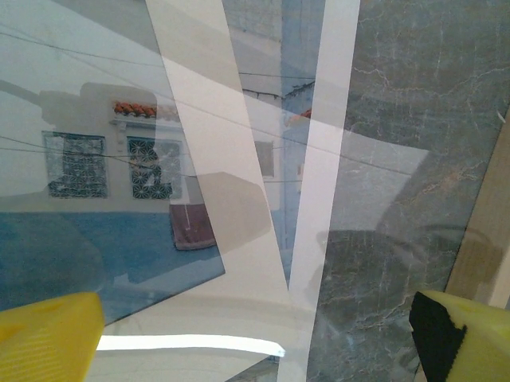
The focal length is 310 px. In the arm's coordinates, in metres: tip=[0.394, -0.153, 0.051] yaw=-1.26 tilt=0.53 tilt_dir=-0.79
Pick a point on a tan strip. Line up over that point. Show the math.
Tan strip: at (478, 238)
Where the gripper would land: (215, 263)
Error right in the image ≈ 0.163 m
Error up in the image ≈ -0.017 m (measured parallel to the ground, though from here the point appears above the landing spot)
Image right, in the arm's axes = (cos(yaw), sin(yaw)) = (cos(-1.26), sin(-1.26)) = (0.306, -0.952)
Image up, in the arm's axes = (-sin(yaw), cos(yaw)) = (0.952, 0.306)
Move = error right × image right + error up × image up = 0.163 × (0.306, -0.952) + (-0.017) × (0.952, 0.306) = (0.034, -0.160) m
Goal = tip + move = (0.394, -0.153) + (0.034, -0.160) = (0.428, -0.313) m
Distance to move = √(0.034² + (-0.160)²) = 0.164 m
Lined up to begin with (within 0.02 m)? 0.164 ≥ 0.02, so no
